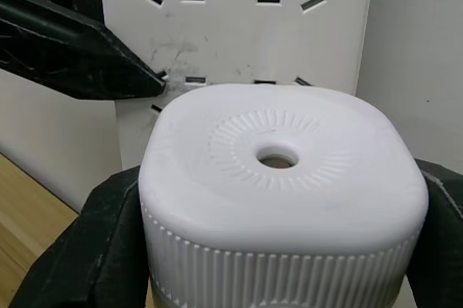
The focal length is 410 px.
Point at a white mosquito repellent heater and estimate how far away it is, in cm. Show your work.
Position in the image: (284, 193)
Edge pixels: (144, 224), (417, 233)
Apparent size = sqrt((417 - 144)**2 + (233 - 224)**2) = 273 px
True size ~ 4.9 cm
Depth = focal length * true size / apparent size = 410 * 4.9 / 273 = 7.4 cm
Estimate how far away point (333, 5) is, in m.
0.12
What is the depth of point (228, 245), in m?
0.07
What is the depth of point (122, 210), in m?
0.08
